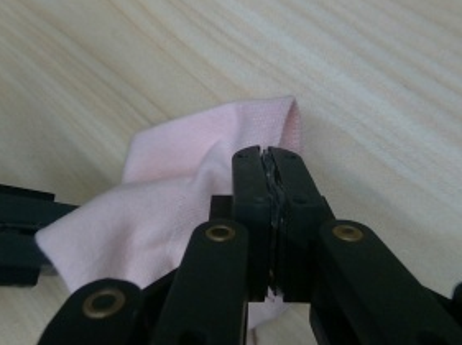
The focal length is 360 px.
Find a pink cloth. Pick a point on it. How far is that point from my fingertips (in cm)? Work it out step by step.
Where the fingertips would meet: at (261, 175), depth ≈ 11.2 cm
Pink cloth: at (120, 240), depth ≈ 9.3 cm
Ahead = object depth − fingertip depth = 9.3 − 11.2 = -1.9 cm
Right of the fingertips ≈ -3.8 cm
Down from the fingertips ≈ 1.6 cm
Straight-line distance = √(ahead² + right² + down²) = √((-1.9)² + (-3.8)² + 1.6²) = 4.5 cm
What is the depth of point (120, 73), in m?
0.157
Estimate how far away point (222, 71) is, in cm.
14.7
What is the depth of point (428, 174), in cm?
12.3
